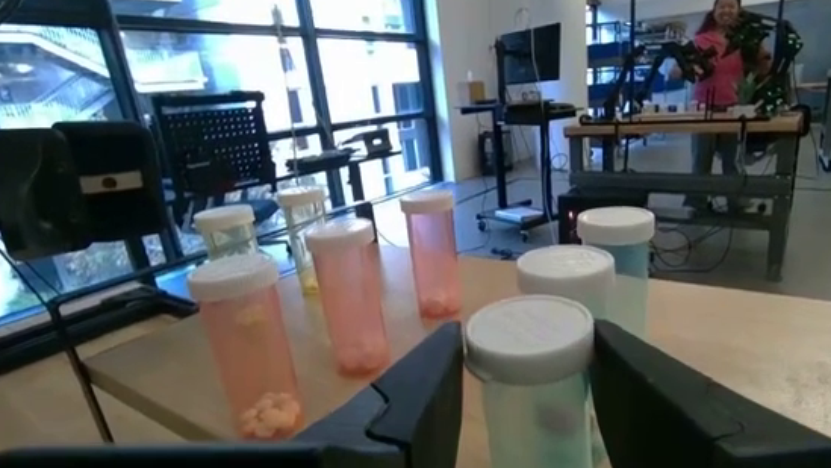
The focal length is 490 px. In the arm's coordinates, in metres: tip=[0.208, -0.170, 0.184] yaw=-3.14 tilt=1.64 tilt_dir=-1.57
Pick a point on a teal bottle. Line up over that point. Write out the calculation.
Teal bottle: pixel (532, 347)
Spot straight below the gripper: (534, 339)
Gap right in the image ≈ -0.001 m
Gap up in the image ≈ -0.014 m
Image right, in the arm's axes = (cos(yaw), sin(yaw)) = (cos(-3.14), sin(-3.14)) = (-1.000, -0.002)
Image up, in the arm's axes = (-sin(yaw), cos(yaw)) = (0.002, -1.000)
Move = gap right * image right + gap up * image up = -0.001 * (-1.000, -0.002) + (-0.014) * (0.002, -1.000) = (0.001, 0.014) m
New position = tip + move = (0.208, -0.170) + (0.001, 0.014) = (0.209, -0.156) m
Length of the move = sqrt(0.001^2 + 0.014^2) = 0.014 m
Lined up before the move (within 0.02 m)? 0.014 < 0.02, so yes
